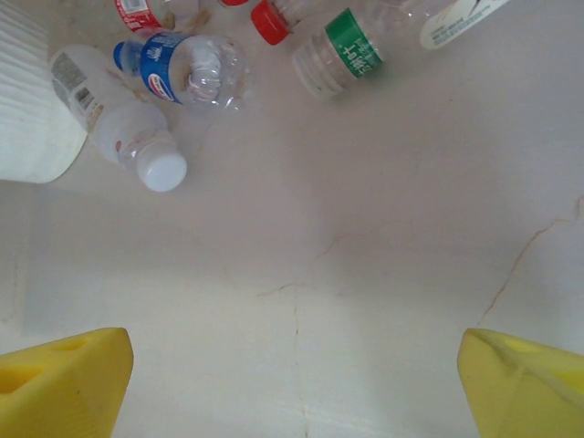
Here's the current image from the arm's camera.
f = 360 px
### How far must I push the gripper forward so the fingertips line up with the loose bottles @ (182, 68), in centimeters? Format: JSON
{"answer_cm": 23.3}

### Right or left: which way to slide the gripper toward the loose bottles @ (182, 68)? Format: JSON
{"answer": "left"}

